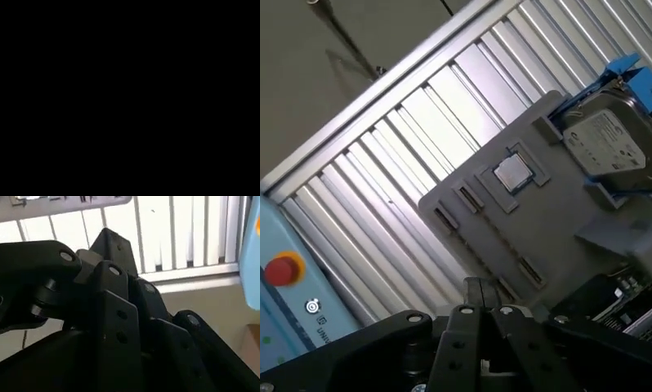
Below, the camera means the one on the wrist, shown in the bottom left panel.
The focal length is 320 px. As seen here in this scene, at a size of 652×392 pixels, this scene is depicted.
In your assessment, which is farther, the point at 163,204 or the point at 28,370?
the point at 163,204

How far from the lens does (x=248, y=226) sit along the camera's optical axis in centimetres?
36.1

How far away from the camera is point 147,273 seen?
0.423 meters

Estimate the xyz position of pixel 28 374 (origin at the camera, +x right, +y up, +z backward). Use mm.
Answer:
(-22, -17, -70)

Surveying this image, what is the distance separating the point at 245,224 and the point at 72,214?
205mm

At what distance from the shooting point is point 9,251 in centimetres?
9.5

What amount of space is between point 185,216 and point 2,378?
0.342 m

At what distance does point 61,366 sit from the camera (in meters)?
0.076

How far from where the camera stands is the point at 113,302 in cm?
9.6

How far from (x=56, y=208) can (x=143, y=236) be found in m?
0.109

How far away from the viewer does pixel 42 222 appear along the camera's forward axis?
369mm

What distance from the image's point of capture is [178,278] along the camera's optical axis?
43.1 cm

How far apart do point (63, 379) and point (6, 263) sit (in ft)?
0.125

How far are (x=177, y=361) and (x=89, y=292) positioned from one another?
3.8 cm

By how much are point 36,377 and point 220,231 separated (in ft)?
1.185

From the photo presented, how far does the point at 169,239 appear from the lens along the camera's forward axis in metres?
0.394

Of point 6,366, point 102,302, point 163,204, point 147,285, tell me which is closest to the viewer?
point 6,366

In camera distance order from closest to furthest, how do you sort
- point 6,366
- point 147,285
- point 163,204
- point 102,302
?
1. point 6,366
2. point 102,302
3. point 147,285
4. point 163,204

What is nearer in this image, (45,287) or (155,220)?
(45,287)

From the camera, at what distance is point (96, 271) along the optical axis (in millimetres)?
116

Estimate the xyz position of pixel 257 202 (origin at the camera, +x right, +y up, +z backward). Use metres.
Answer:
(0.132, 0.096, -0.339)

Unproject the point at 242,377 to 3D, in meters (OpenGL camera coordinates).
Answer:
(0.032, -0.024, -0.099)
